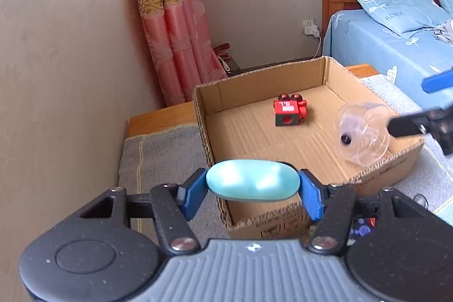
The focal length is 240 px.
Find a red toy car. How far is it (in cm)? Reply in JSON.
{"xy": [289, 108], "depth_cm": 36.1}
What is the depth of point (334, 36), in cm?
124.2
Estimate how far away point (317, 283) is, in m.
0.04
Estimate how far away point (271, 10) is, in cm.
133.1
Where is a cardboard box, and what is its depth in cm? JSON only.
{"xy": [234, 108], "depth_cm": 41.9}
